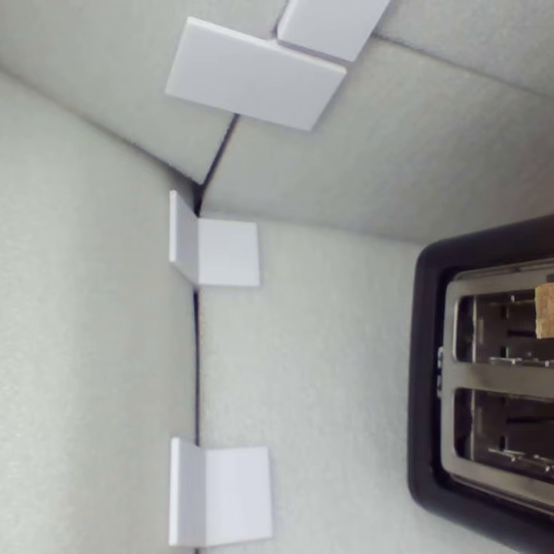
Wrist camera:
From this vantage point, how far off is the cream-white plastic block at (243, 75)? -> 47 cm
